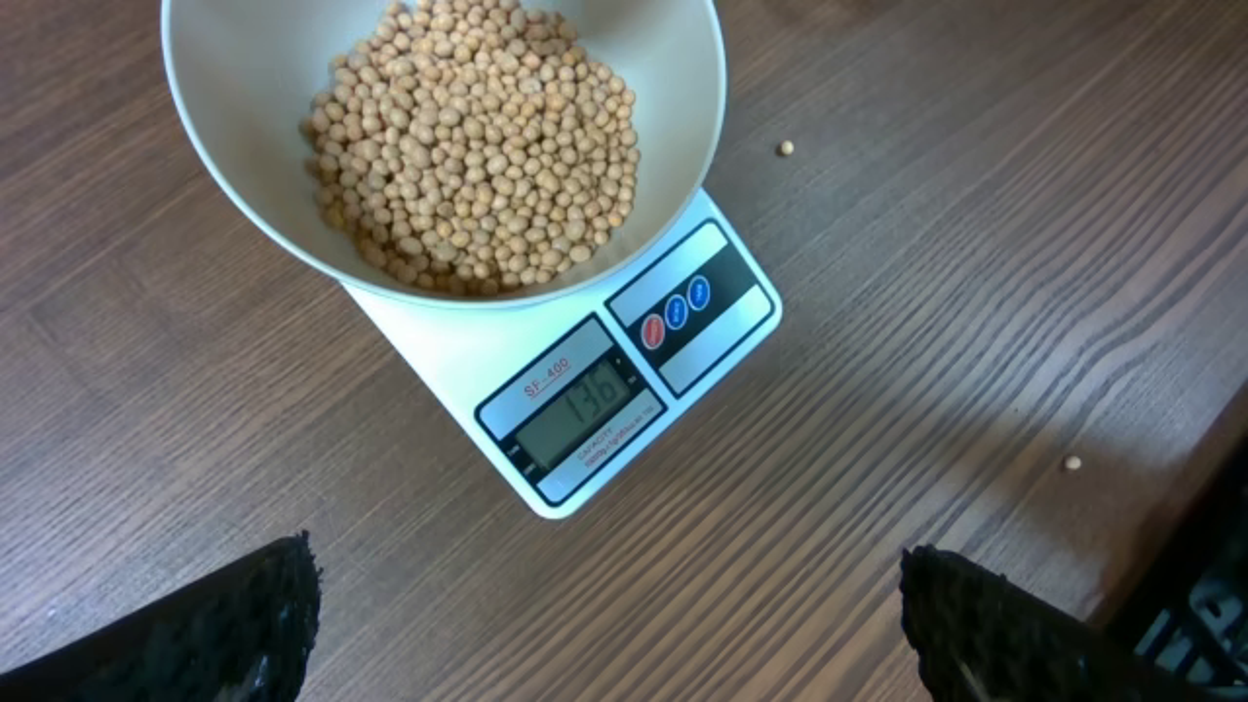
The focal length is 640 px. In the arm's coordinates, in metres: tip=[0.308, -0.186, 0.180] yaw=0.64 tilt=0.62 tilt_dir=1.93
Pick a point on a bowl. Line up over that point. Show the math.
Bowl: at (248, 47)
Going straight down, the gripper lands at: (540, 488)
Gap right in the image ~ -0.104 m
Gap up in the image ~ 0.146 m
Image right, in the arm's axes = (cos(yaw), sin(yaw)) = (cos(0.64), sin(0.64)) = (0.802, 0.597)
Image up, in the arm's axes = (-sin(yaw), cos(yaw)) = (-0.597, 0.802)
Move = gap right * image right + gap up * image up = -0.104 * (0.802, 0.597) + 0.146 * (-0.597, 0.802) = (-0.171, 0.055) m
Target = tip + move = (0.308, -0.186) + (-0.171, 0.055) = (0.137, -0.131) m
Distance to move = sqrt((-0.171)**2 + 0.055**2) = 0.180 m
Lined up before moving (within 0.02 m)? 0.180 >= 0.02, so no
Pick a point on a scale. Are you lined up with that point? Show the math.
Scale: at (566, 377)
Going straight down, the gripper lands at: (540, 488)
Gap right in the image ~ 0.010 m
Gap up in the image ~ 0.046 m
Image right, in the arm's axes = (cos(yaw), sin(yaw)) = (cos(0.64), sin(0.64)) = (0.802, 0.597)
Image up, in the arm's axes = (-sin(yaw), cos(yaw)) = (-0.597, 0.802)
Move = gap right * image right + gap up * image up = 0.010 * (0.802, 0.597) + 0.046 * (-0.597, 0.802) = (-0.019, 0.043) m
Target = tip + move = (0.308, -0.186) + (-0.019, 0.043) = (0.289, -0.143) m
Distance to move = sqrt((-0.019)**2 + 0.043**2) = 0.047 m
Lined up (within 0.02 m)? 0.047 >= 0.02, so no
